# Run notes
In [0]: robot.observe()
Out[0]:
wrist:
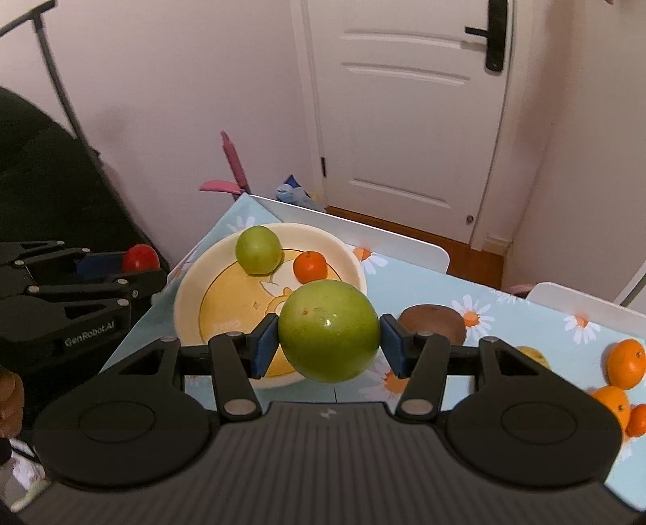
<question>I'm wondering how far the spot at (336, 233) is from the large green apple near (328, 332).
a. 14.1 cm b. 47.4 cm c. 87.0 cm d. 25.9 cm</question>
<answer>d</answer>
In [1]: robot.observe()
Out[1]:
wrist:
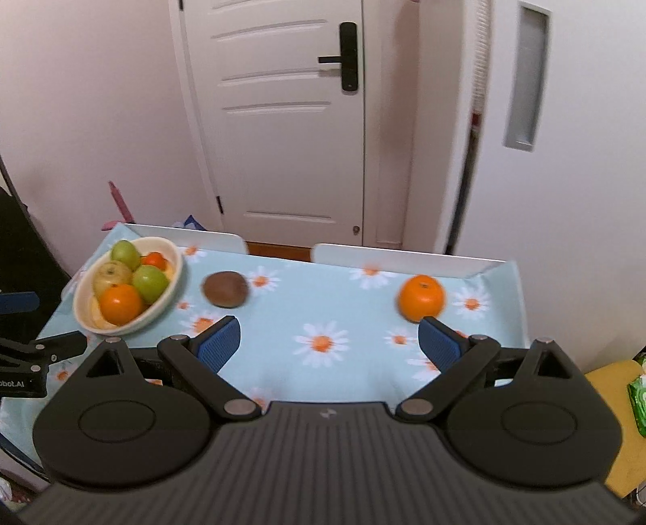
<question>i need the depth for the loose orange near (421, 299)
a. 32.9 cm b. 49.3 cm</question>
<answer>a</answer>
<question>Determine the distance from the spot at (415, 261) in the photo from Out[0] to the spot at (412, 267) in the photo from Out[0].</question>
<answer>0.8 cm</answer>
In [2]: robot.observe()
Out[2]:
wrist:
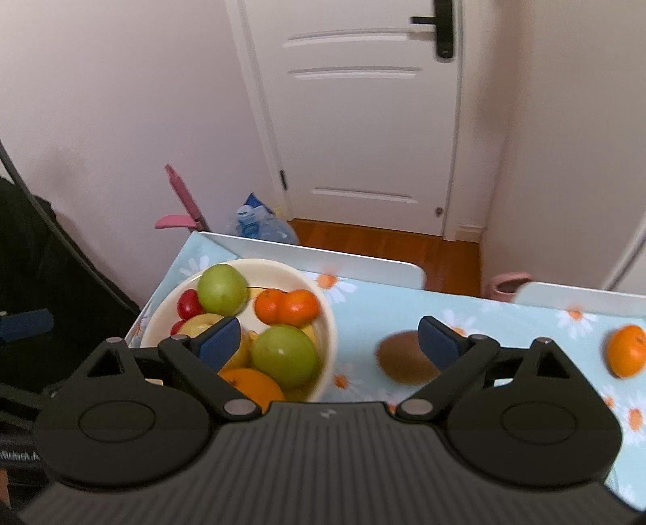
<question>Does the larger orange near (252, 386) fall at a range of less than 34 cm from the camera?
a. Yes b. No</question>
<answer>a</answer>
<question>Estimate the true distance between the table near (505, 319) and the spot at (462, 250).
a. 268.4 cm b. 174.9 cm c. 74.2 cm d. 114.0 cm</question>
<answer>d</answer>
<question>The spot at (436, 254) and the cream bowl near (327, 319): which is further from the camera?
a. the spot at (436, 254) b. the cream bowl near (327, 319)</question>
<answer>a</answer>
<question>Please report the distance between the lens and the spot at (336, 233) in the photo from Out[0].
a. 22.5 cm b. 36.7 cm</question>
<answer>b</answer>
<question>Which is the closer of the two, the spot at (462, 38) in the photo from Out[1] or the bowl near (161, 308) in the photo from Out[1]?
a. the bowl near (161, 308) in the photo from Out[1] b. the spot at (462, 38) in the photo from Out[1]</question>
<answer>b</answer>
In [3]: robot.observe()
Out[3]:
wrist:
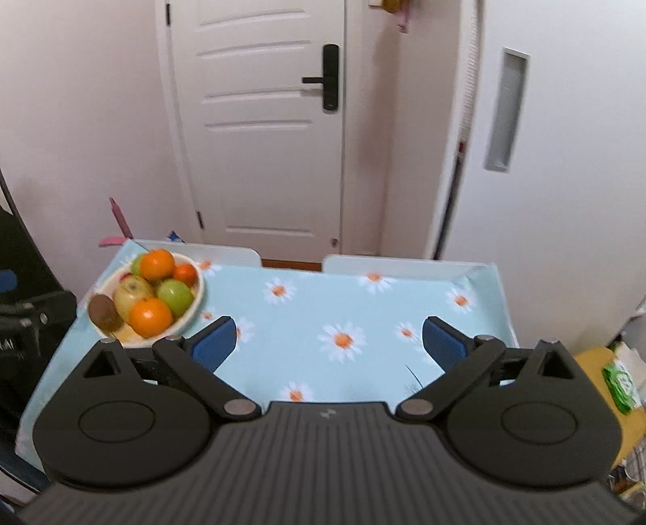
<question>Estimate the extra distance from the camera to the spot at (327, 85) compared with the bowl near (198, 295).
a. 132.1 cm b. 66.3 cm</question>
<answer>b</answer>
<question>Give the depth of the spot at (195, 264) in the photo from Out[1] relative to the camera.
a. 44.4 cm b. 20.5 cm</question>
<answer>a</answer>
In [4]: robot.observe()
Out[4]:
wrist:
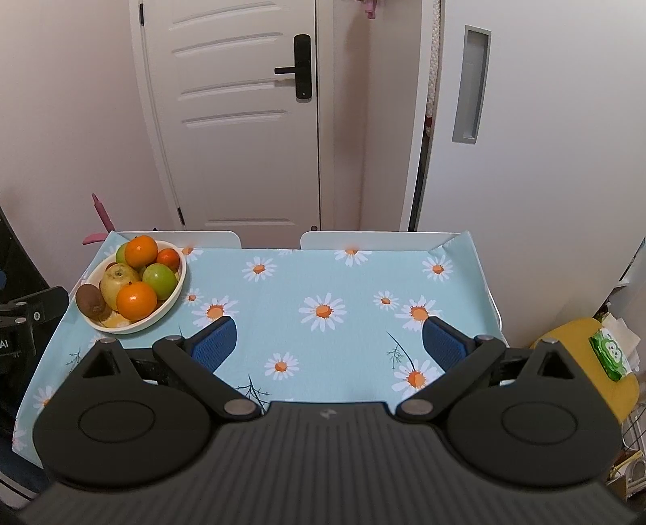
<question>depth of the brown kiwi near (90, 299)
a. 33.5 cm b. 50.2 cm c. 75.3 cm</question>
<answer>a</answer>
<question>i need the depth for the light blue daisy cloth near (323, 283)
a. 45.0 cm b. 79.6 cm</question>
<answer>a</answer>
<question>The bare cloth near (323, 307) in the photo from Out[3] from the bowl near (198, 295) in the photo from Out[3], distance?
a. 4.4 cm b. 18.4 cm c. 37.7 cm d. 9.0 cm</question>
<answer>b</answer>
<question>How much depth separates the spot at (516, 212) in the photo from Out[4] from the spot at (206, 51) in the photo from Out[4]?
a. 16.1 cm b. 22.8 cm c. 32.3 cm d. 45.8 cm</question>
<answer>d</answer>
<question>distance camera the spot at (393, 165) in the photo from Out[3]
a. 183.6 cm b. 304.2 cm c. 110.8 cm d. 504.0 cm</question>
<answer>c</answer>
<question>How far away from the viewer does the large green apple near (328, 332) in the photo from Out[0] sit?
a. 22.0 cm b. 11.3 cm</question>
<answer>b</answer>
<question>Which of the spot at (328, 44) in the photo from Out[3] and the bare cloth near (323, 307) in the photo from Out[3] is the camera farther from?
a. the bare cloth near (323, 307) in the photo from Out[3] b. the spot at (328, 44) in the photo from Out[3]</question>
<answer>b</answer>
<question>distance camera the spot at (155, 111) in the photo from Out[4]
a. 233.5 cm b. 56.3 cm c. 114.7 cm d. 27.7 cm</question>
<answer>c</answer>
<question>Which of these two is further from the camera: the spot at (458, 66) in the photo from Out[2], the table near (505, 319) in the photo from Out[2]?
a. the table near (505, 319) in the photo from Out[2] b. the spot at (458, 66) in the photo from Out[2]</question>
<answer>b</answer>
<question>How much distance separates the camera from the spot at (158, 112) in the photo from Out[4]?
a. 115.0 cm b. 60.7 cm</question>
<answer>a</answer>
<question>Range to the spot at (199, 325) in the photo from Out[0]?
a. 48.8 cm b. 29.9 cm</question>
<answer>b</answer>
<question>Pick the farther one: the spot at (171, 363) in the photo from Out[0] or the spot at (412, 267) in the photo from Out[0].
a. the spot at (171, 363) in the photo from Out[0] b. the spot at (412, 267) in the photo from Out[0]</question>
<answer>b</answer>
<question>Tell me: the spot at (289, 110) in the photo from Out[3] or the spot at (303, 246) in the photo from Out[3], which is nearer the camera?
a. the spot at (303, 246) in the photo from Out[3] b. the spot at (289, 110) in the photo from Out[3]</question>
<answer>b</answer>
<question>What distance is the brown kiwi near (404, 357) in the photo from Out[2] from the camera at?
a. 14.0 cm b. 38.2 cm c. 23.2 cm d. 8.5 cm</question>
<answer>c</answer>
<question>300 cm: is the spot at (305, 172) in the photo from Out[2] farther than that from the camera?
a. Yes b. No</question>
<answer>b</answer>
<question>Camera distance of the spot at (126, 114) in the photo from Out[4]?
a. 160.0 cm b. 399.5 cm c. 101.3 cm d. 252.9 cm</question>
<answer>c</answer>
